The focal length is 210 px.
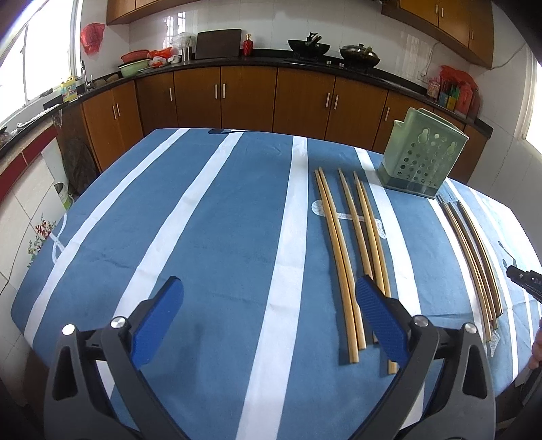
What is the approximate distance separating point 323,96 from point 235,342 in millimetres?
1461

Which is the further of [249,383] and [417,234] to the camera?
[417,234]

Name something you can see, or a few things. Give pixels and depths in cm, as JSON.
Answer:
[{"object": "tablecloth", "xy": [203, 220], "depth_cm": 23.3}]

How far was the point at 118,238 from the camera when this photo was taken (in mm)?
202

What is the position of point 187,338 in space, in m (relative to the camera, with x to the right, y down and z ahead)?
(-0.068, 0.096, 0.140)

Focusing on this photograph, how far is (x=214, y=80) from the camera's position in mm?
1180

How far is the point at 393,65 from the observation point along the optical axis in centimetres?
127.4

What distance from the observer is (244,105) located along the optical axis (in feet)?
4.295

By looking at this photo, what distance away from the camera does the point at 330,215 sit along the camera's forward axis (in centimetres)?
24.8

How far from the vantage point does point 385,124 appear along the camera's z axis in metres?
1.239

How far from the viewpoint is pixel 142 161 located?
12.74 inches

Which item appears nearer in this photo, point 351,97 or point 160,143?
point 160,143

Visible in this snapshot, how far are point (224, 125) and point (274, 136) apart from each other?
122.0cm

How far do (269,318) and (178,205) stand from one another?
0.579 ft

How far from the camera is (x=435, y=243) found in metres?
0.234

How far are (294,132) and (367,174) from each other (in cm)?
122.4

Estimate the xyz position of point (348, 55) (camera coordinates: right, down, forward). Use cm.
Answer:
(58.8, -124.5, 111.0)

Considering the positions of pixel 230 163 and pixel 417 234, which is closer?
pixel 417 234
